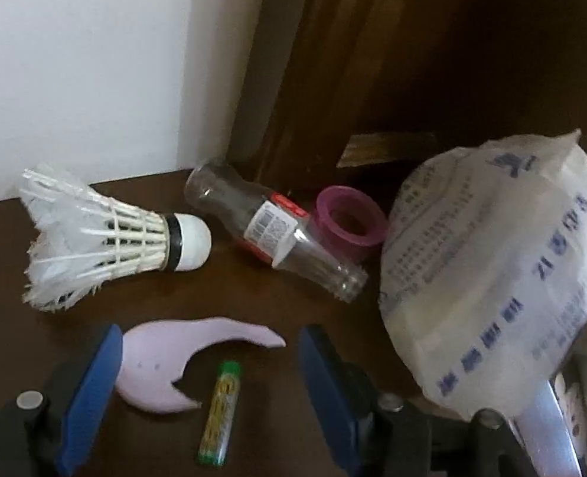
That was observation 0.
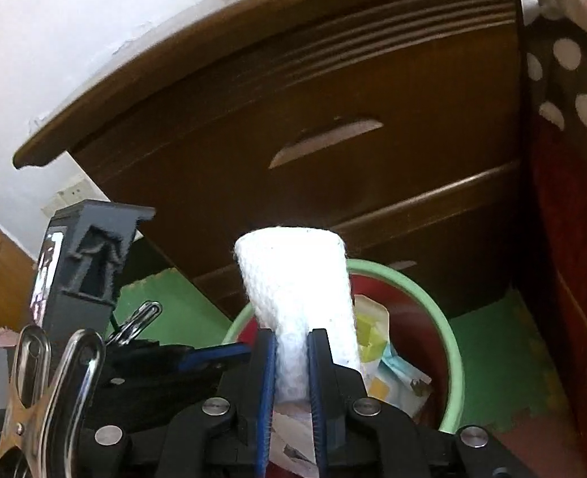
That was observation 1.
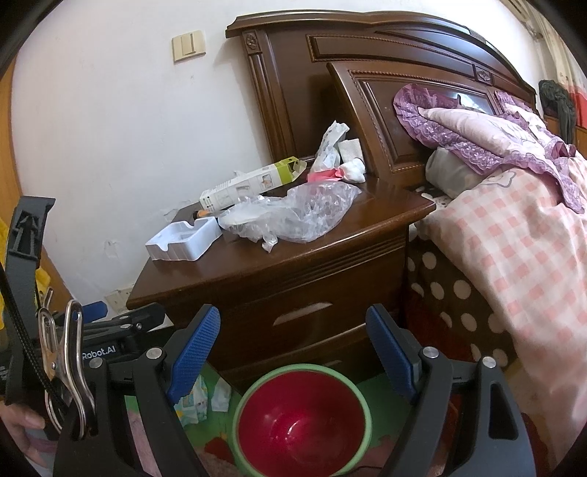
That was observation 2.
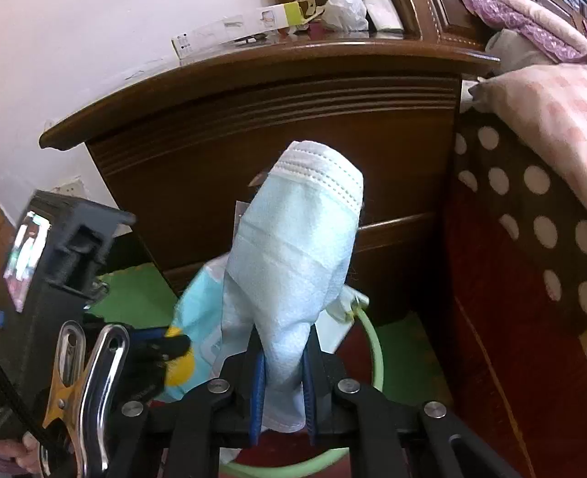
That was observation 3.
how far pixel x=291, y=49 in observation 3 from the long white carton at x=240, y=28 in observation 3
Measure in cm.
24.0 cm.
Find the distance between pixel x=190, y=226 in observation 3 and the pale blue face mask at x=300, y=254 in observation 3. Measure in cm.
23.3 cm.
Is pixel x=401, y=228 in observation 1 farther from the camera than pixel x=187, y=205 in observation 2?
No.
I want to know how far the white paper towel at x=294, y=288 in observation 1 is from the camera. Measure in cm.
13.2 cm.
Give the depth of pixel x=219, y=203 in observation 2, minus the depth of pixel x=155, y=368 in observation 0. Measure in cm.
30.5 cm.
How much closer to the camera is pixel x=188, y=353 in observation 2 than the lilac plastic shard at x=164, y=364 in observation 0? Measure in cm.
5.5 cm.
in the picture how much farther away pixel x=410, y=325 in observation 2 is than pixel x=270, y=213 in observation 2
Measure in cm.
12.9 cm.
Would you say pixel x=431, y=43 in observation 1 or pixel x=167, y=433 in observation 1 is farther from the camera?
Pixel x=431, y=43 in observation 1.
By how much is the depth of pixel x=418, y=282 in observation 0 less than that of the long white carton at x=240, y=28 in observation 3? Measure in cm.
15.1 cm.
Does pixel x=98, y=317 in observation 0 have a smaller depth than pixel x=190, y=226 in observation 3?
Yes.
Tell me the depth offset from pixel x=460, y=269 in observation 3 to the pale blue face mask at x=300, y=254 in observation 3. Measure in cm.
-22.9 cm.
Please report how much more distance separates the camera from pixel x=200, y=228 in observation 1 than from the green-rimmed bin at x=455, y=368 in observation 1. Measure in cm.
7.3 cm.
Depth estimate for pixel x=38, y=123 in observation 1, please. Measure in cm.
54.9 cm.
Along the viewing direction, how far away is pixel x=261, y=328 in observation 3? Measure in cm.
9.8 cm.
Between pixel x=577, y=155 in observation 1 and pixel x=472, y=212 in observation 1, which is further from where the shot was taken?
Pixel x=472, y=212 in observation 1.
